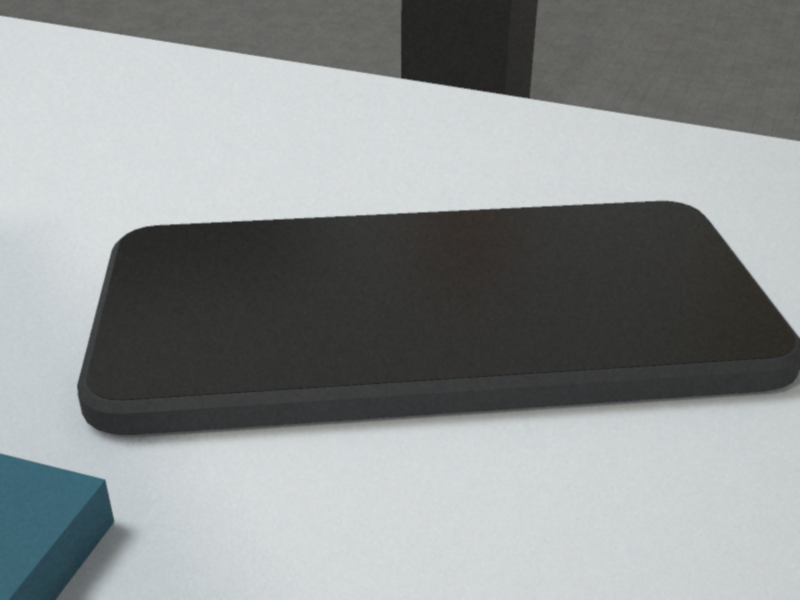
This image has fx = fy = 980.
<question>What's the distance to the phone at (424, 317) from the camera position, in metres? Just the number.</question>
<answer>0.203</answer>
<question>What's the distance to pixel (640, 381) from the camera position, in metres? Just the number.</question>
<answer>0.189</answer>
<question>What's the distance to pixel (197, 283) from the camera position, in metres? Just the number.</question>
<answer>0.213</answer>
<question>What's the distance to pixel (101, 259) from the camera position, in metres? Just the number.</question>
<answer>0.237</answer>
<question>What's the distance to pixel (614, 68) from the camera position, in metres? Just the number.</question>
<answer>2.480</answer>
